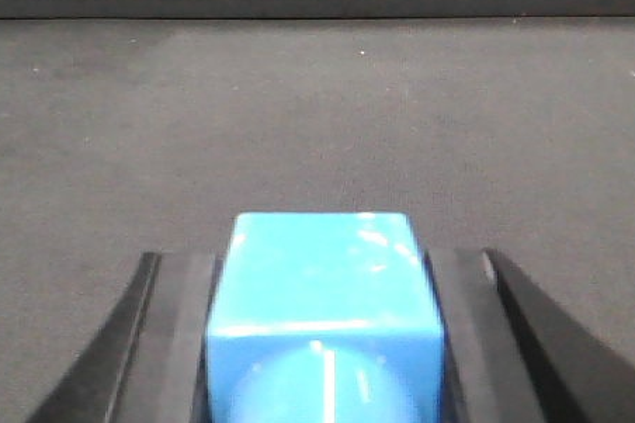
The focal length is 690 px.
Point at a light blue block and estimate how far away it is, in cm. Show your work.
Location: (326, 329)
Endpoints: (207, 343), (443, 343)
Size in pixels = 443 - 207 = 236 px
True size ≈ 3.0 cm
Distance from the camera = focal length · true size / size in pixels = 690 · 3.0 / 236 = 8.8 cm
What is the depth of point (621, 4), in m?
0.875
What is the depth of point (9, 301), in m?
0.491
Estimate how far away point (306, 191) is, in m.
0.586
